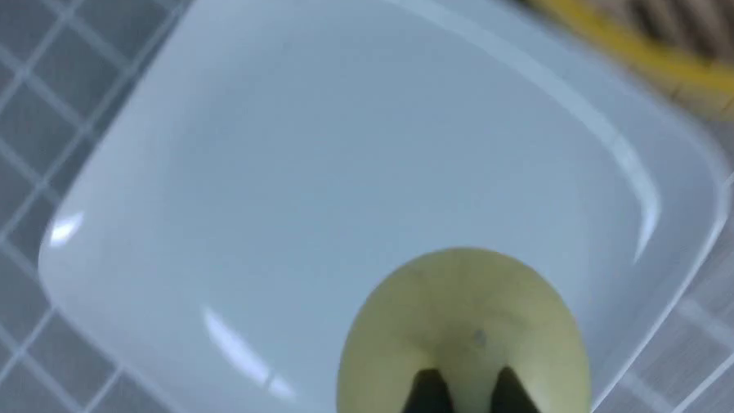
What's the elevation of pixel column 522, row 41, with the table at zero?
~0.7 inches

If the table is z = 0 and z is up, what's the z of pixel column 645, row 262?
~0.6 inches

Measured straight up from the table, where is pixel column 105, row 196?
~0.8 inches

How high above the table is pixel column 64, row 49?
~0.0 inches

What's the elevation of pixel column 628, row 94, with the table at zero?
~0.9 inches

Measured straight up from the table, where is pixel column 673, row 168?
~0.9 inches

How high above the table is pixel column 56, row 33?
~0.0 inches

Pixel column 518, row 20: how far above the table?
~0.8 inches

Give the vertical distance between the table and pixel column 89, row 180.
~1.0 inches

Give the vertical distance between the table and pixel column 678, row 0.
~0.7 inches

